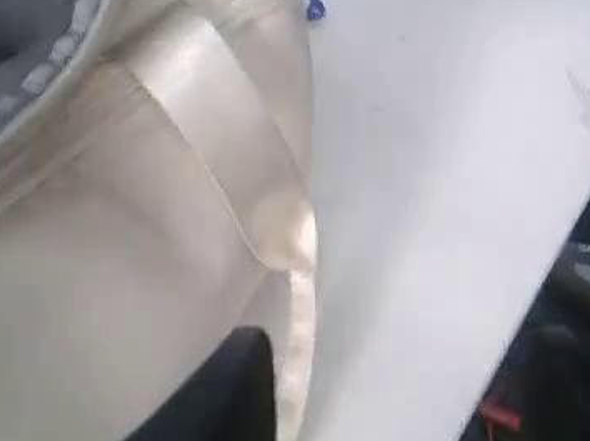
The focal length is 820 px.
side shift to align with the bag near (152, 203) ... 8.8 centimetres to the left.
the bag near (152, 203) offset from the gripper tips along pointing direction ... 17.4 centimetres.
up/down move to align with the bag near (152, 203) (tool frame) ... 4.5 centimetres down.
